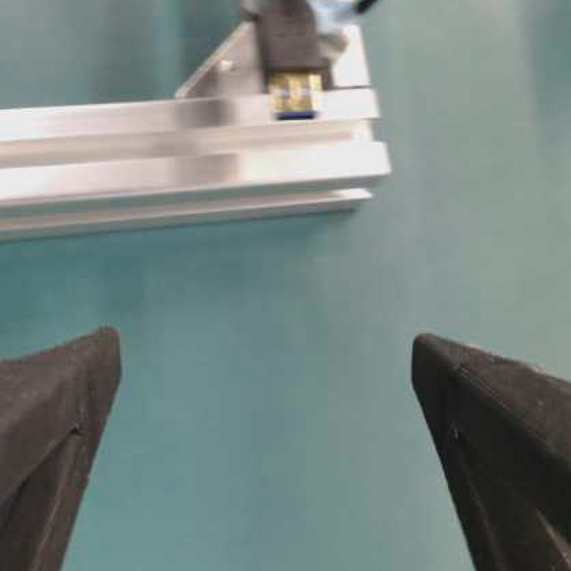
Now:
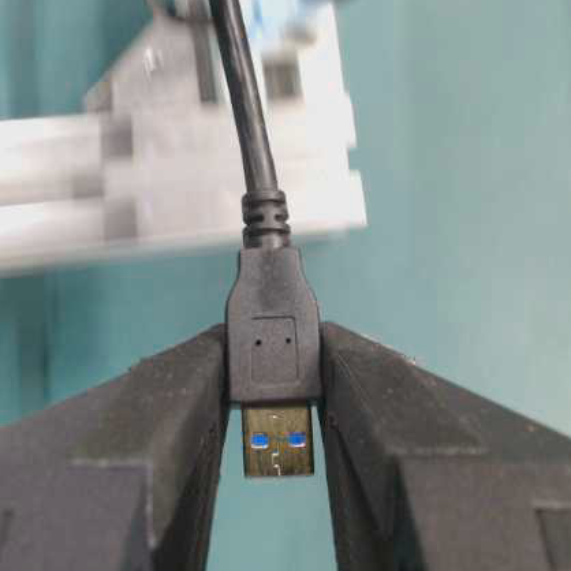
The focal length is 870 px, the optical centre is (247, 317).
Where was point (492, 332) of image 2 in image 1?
[491, 284]
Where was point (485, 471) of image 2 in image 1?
on the gripper
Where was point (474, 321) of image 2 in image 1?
[476, 276]
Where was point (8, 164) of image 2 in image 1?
[126, 127]
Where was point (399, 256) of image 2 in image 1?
[413, 225]
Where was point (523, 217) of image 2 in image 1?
[507, 199]
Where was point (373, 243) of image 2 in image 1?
[392, 216]
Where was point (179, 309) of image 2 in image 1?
[244, 260]
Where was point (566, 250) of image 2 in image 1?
[543, 224]
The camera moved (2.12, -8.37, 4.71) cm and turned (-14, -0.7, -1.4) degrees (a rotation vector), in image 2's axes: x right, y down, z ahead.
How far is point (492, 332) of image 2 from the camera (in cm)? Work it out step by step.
Same point in image 1: (491, 284)
Lens distortion: small
Without the rotation = (491, 284) rotated by (14, 0.7, 1.4) degrees = (516, 71)
Shift in y = 71 - 332 = -261 px
Pixels from centre = 71 - 317 = -246 px
Depth = (focal length * move down - pixels from centre * move ahead) / shift = (870 * (-8.37) - (-246) * 4.71) / (-261) = (-7281.9 - (-1158.66)) / (-261) = -6123.24 / (-261) = 23.5 cm
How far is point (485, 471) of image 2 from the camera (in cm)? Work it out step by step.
Same point in image 1: it moves with the camera, so can't triangulate
Estimated depth ~ 9.1 cm
